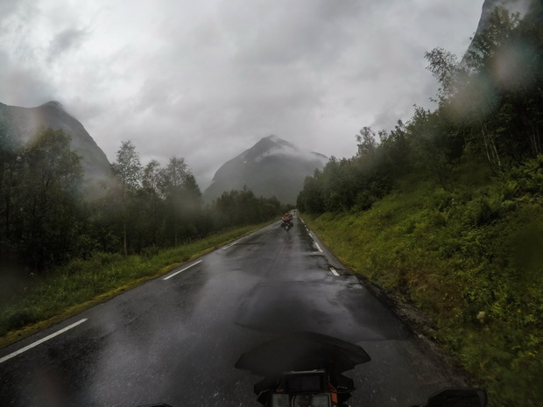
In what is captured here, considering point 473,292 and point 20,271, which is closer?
point 473,292

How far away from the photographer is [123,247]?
3369cm

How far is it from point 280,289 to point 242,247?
10951 millimetres

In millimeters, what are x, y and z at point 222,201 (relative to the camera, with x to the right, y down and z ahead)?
(-11281, -399, 62594)

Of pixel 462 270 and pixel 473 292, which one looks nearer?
pixel 473 292

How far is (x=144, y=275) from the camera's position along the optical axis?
10.1 meters

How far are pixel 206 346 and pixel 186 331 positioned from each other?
2.59ft

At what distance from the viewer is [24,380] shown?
3.56 m

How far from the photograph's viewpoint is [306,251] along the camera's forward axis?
14.2m

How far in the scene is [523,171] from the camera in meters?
9.79

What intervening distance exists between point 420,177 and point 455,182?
8.43m

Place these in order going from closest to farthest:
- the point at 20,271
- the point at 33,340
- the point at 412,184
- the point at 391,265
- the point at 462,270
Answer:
the point at 33,340 → the point at 462,270 → the point at 391,265 → the point at 20,271 → the point at 412,184

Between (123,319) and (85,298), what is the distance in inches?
104

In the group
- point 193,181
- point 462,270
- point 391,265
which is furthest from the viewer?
point 193,181

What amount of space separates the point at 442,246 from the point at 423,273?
5.48 feet

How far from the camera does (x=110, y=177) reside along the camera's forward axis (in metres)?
25.3

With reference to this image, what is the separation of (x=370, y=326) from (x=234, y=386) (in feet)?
8.83

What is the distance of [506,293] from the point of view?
4.92 metres

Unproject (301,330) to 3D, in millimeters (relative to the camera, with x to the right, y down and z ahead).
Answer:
(519, 2181, 4715)

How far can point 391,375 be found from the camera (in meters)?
3.29

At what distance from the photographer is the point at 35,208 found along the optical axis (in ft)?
46.2

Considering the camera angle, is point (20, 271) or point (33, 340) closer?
point (33, 340)

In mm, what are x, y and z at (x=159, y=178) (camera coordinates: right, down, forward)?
(-13116, -2983, 32250)
